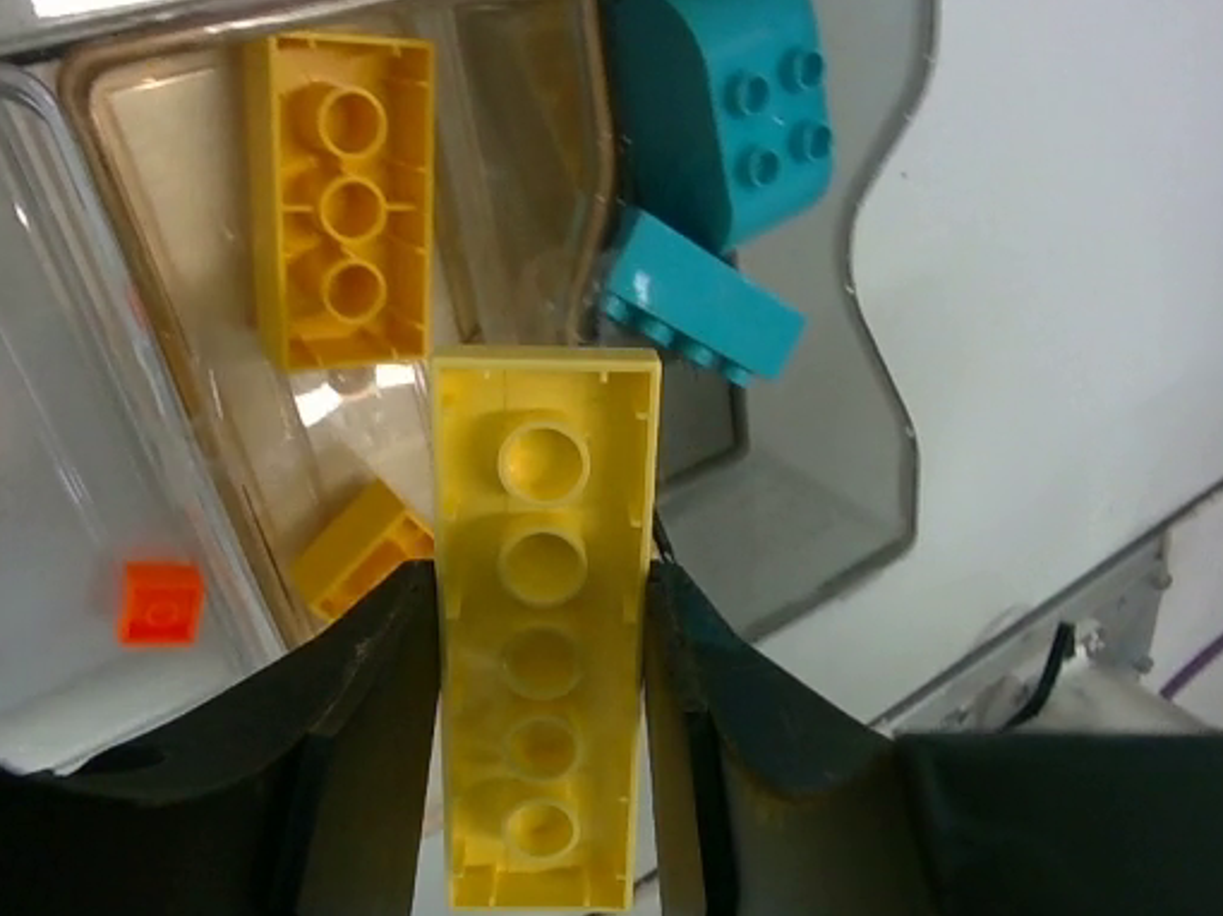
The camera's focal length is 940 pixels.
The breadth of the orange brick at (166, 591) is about 0.016 metres.
